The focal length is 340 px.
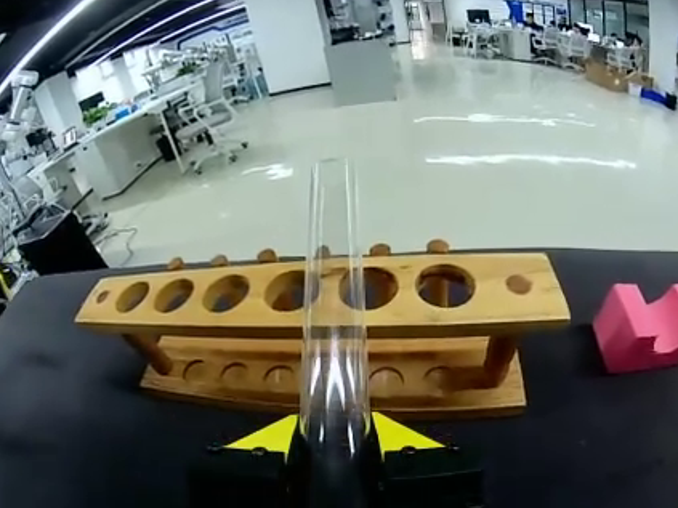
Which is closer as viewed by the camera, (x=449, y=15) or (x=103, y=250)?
(x=103, y=250)

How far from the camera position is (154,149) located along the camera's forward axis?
3425mm

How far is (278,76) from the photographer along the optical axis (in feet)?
14.320

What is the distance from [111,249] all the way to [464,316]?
2.647 metres

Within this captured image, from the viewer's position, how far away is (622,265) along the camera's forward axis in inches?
8.28

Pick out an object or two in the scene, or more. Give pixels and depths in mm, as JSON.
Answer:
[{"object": "test tube", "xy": [335, 276], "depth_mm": 120}, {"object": "wooden rack", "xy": [526, 287], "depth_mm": 113}]

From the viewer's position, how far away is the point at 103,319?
142 mm

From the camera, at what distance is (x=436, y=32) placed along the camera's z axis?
5083mm

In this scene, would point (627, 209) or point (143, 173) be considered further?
point (143, 173)

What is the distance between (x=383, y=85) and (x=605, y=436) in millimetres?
3748

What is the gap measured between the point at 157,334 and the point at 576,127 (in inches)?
139.27

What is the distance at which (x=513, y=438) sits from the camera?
5.45 inches

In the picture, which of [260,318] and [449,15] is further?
[449,15]

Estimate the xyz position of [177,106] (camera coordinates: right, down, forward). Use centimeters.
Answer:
(-158.2, -150.3, 286.1)

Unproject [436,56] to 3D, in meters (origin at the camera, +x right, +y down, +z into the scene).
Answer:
(1.643, -3.471, 4.989)

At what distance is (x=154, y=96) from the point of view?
10.845ft

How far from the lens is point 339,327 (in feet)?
0.342

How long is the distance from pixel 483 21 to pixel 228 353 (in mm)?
6887
